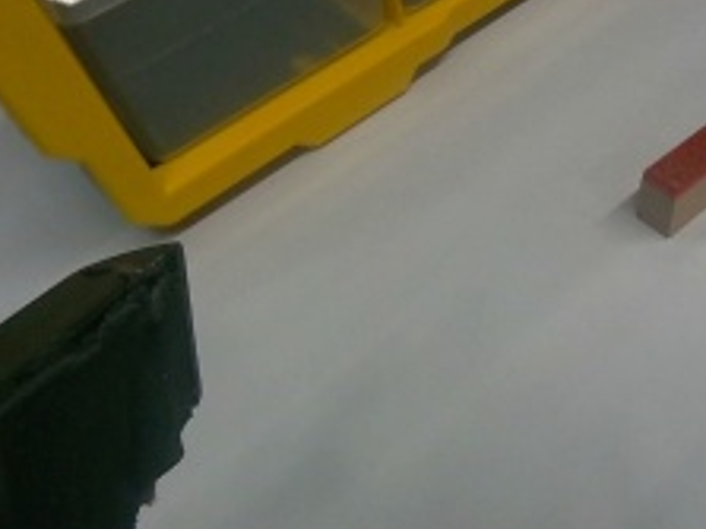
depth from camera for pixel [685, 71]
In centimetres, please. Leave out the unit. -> 27.1
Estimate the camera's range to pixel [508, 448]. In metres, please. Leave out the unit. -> 0.199
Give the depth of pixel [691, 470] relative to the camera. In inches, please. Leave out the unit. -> 7.1
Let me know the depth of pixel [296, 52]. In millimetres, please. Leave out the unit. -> 273
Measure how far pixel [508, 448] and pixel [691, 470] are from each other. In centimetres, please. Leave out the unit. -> 5.2
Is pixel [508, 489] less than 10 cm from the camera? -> nope
